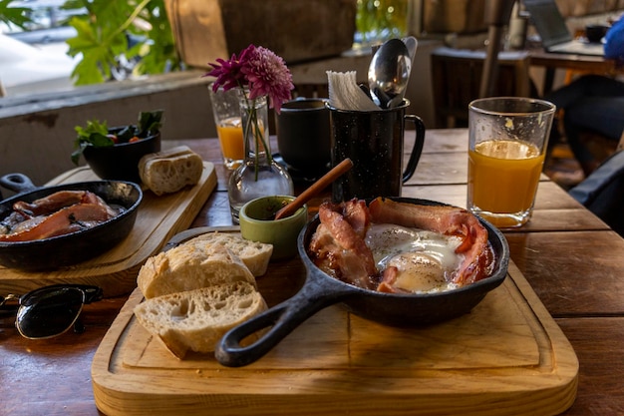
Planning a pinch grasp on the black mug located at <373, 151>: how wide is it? about 8.7 cm
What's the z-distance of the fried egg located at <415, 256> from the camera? about 49.2 cm
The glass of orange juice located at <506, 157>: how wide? about 7.3 cm
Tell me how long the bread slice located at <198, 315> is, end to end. about 8.6 cm
